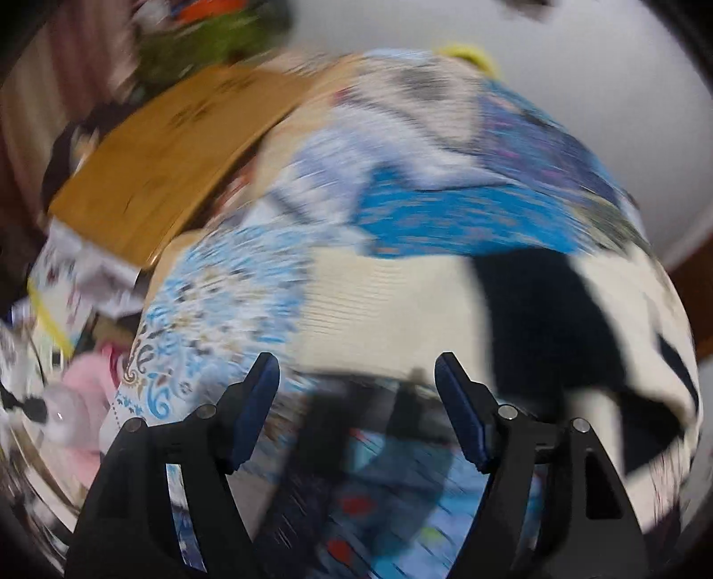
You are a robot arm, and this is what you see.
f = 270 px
[request] Would you say the spot at pixel 211,341 sits under 4.3 inches away from the camera? Return a boolean.
[reply] False
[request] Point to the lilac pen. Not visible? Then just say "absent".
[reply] absent
[request] Looking at this photo, what's the depth of the sweater at 445,293? (in inches) Leave out the unit. Not visible? Then just say "absent".
[reply] 6.9
[request] Not the pixel distance, the real one: how far is the spot at pixel 428,331 from the spot at pixel 590,336? (in inches) Leave out the unit.
[reply] 4.9
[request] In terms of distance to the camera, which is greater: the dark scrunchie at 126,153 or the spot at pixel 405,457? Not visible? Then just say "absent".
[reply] absent
